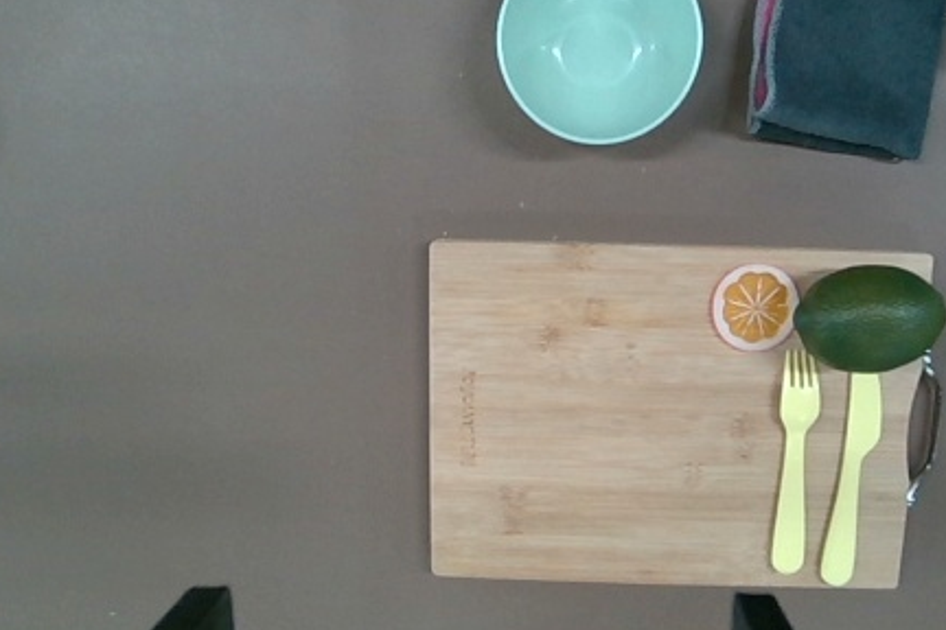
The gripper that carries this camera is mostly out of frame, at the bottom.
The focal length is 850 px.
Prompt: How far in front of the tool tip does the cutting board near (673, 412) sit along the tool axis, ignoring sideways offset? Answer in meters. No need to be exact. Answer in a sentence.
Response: Only counting the approach direction, the cutting board near (673, 412) is forward of the fingertip plane by 0.40 meters.

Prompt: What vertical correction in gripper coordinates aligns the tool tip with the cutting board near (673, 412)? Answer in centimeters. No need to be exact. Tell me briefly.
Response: It's 6 centimeters down.

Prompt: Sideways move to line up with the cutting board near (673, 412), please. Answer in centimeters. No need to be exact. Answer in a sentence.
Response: Relative to the jaws, the side-to-side position of the cutting board near (673, 412) is 10 centimeters right.

